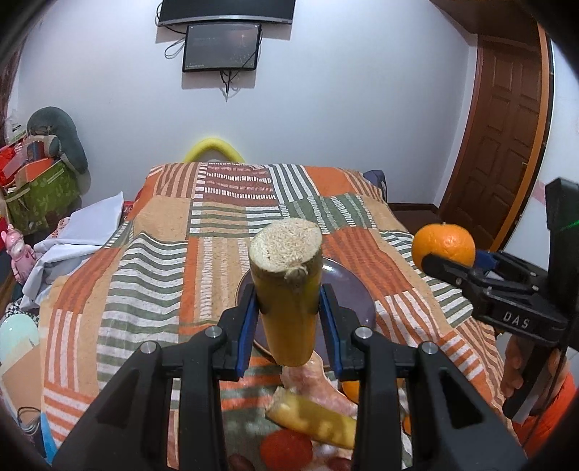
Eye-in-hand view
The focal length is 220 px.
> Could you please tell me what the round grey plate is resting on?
A striped patchwork cloth
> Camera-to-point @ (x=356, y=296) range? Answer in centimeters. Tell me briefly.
Roughly 31.8 centimeters.
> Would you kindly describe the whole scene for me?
A room with pale walls and a brown door has a large surface in the middle, with several fruit-like items gathered near the camera. A black gripper holds a yellow, rounded object in front, while another black gripper on the right holds a round orange one. Assorted belongings, including a pink plush toy, are piled along the left side, and dark screens hang on the far wall.
